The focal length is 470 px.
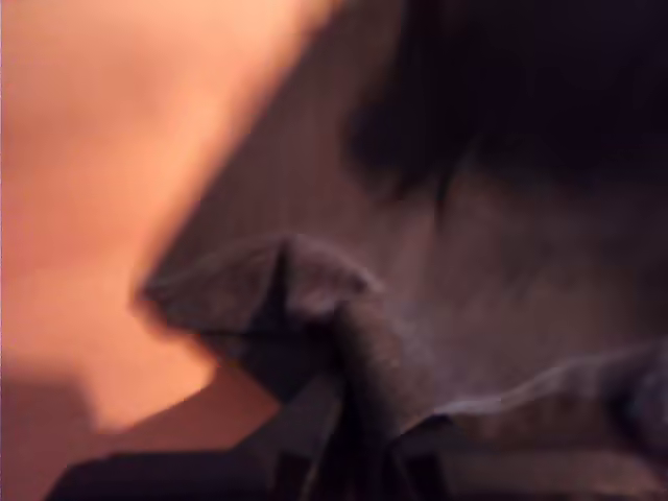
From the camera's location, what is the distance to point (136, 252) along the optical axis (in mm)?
170

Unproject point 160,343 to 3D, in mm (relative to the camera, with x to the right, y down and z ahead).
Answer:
(-63, 29, 162)

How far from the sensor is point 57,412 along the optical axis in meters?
0.151

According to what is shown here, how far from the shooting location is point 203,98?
0.196 m

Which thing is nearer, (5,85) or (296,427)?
(296,427)

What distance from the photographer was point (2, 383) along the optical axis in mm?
150

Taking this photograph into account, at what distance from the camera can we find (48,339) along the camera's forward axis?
0.155m

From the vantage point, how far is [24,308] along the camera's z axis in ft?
0.512

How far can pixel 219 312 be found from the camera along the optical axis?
160 mm

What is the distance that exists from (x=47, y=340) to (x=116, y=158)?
0.240 feet

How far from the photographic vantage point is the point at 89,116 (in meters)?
0.186

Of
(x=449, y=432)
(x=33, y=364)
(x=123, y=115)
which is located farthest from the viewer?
(x=123, y=115)

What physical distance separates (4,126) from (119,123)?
0.040 m

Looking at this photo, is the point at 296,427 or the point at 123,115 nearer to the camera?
the point at 296,427

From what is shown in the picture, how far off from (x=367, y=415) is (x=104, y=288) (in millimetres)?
112

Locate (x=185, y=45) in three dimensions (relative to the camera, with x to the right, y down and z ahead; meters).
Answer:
(-0.067, -0.090, 0.199)

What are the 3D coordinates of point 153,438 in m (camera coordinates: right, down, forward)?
(-0.063, 0.058, 0.155)

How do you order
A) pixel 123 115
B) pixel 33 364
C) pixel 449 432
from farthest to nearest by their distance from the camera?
pixel 123 115 → pixel 33 364 → pixel 449 432

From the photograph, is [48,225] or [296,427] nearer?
[296,427]

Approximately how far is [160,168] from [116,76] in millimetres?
42

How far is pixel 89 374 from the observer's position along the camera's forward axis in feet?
0.509

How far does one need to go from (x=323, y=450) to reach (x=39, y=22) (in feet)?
0.668

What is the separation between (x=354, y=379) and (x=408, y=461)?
0.115 feet
